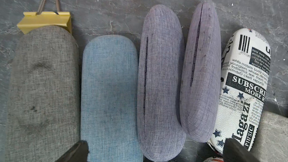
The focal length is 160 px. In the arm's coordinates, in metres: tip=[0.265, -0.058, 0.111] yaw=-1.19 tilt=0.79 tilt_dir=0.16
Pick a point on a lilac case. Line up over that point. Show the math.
Lilac case: pixel (159, 85)
Where the gripper would land: (144, 138)
Gap right in the picture ≈ 0.012 m
Gap up in the picture ≈ 0.046 m
Picture right, in the arm's axes = (cos(yaw), sin(yaw)) = (cos(-1.19), sin(-1.19)) = (0.372, -0.928)
Picture up, in the arm's axes = (-sin(yaw), cos(yaw)) = (0.928, 0.372)
Move = gap right · picture right + gap up · picture up = 0.012 · (0.372, -0.928) + 0.046 · (0.928, 0.372) = (0.047, 0.006) m
New position = tip + move = (0.265, -0.058) + (0.047, 0.006) = (0.312, -0.052) m
Length of the move = √(0.047² + 0.006²) = 0.047 m
Lined up to begin with (within 0.02 m)? 0.047 ≥ 0.02, so no
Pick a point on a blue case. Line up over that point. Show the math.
Blue case: pixel (110, 110)
Where the gripper would land: (144, 138)
Gap right in the picture ≈ -0.033 m
Gap up in the picture ≈ 0.024 m
Picture right, in the arm's axes = (cos(yaw), sin(yaw)) = (cos(-1.19), sin(-1.19)) = (0.372, -0.928)
Picture up, in the arm's axes = (-sin(yaw), cos(yaw)) = (0.928, 0.372)
Move = gap right · picture right + gap up · picture up = -0.033 · (0.372, -0.928) + 0.024 · (0.928, 0.372) = (0.010, 0.040) m
New position = tip + move = (0.265, -0.058) + (0.010, 0.040) = (0.275, -0.018) m
Length of the move = √(0.010² + 0.040²) = 0.041 m
Lined up to begin with (within 0.02 m)? 0.041 ≥ 0.02, so no
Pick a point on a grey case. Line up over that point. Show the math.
Grey case: pixel (42, 99)
Where the gripper would land: (144, 138)
Gap right in the picture ≈ -0.097 m
Gap up in the picture ≈ 0.034 m
Picture right, in the arm's axes = (cos(yaw), sin(yaw)) = (cos(-1.19), sin(-1.19)) = (0.372, -0.928)
Picture up, in the arm's axes = (-sin(yaw), cos(yaw)) = (0.928, 0.372)
Move = gap right · picture right + gap up · picture up = -0.097 · (0.372, -0.928) + 0.034 · (0.928, 0.372) = (-0.005, 0.103) m
New position = tip + move = (0.265, -0.058) + (-0.005, 0.103) = (0.260, 0.045) m
Length of the move = √((-0.005)² + 0.103²) = 0.103 m
Lined up to begin with (within 0.02 m)? 0.103 ≥ 0.02, so no
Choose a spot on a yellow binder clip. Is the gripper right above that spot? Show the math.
Yellow binder clip: pixel (47, 18)
Where the gripper would land: (144, 138)
Gap right in the picture ≈ -0.117 m
Gap up in the picture ≈ 0.125 m
Picture right, in the arm's axes = (cos(yaw), sin(yaw)) = (cos(-1.19), sin(-1.19)) = (0.372, -0.928)
Picture up, in the arm's axes = (-sin(yaw), cos(yaw)) = (0.928, 0.372)
Move = gap right · picture right + gap up · picture up = -0.117 · (0.372, -0.928) + 0.125 · (0.928, 0.372) = (0.072, 0.155) m
New position = tip + move = (0.265, -0.058) + (0.072, 0.155) = (0.337, 0.097) m
Length of the move = √(0.072² + 0.155²) = 0.171 m
Lined up (within 0.02 m)? 0.171 ≥ 0.02, so no
